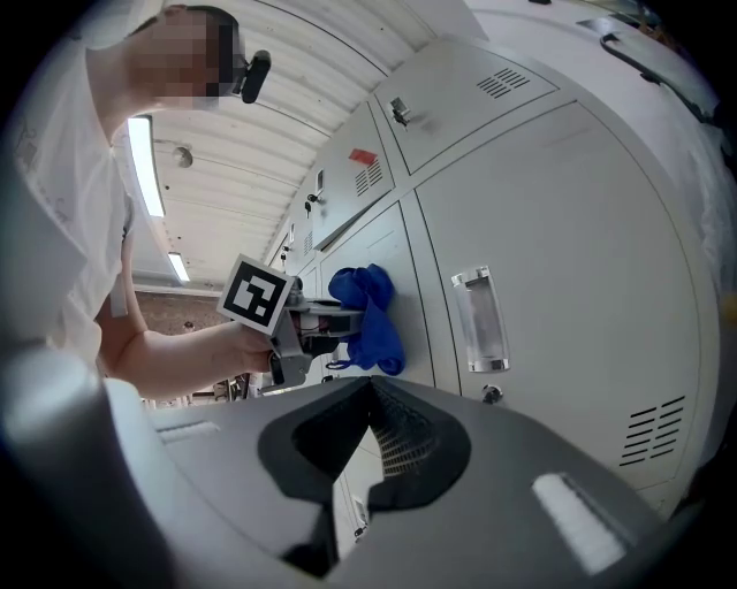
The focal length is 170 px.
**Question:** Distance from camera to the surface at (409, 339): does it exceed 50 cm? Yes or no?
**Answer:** no

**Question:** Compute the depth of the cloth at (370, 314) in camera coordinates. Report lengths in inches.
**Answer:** Estimated at 8.4 in.

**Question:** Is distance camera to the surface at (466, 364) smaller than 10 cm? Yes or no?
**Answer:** no

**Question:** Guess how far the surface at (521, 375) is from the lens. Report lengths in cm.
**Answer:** Depth: 12.3 cm.

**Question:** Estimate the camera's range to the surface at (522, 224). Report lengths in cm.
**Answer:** Somewhere near 13.1 cm.

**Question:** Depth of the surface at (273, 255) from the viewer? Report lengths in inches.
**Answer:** Estimated at 114.4 in.

